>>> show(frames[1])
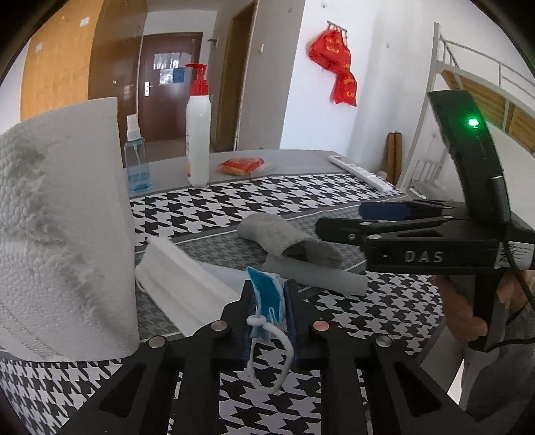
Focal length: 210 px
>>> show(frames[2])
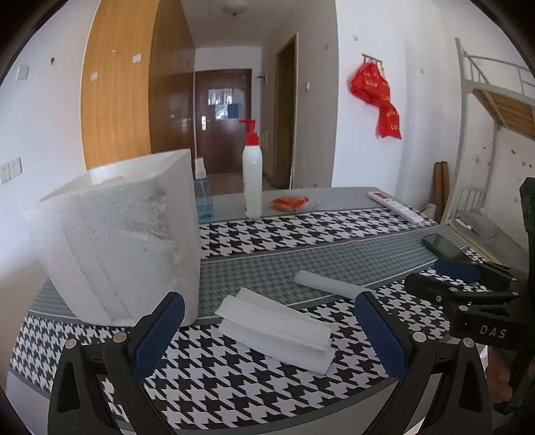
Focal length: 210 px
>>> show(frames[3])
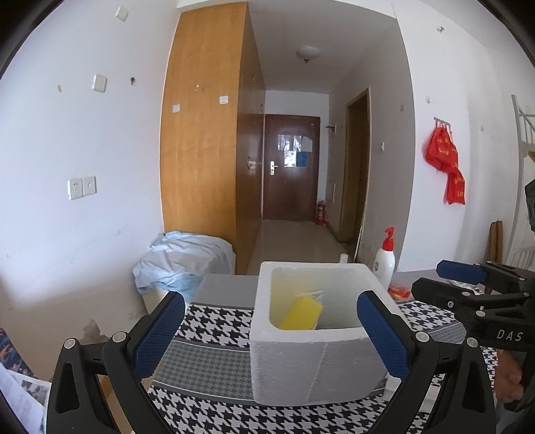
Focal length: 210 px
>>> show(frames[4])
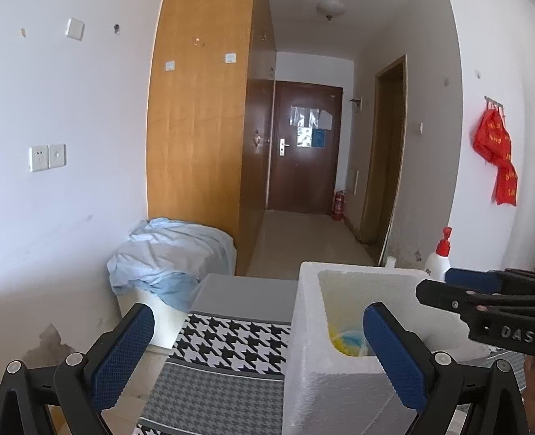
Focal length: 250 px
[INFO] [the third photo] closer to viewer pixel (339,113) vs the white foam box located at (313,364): white foam box located at (313,364)
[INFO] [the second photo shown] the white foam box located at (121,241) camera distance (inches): 5
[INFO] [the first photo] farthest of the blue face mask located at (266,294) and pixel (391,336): pixel (391,336)
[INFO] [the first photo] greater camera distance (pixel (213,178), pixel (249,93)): pixel (249,93)
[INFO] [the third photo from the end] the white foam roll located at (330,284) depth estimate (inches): 10
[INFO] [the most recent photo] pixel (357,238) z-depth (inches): 119
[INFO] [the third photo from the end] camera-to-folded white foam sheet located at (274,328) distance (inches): 7
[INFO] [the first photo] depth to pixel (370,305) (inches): 7
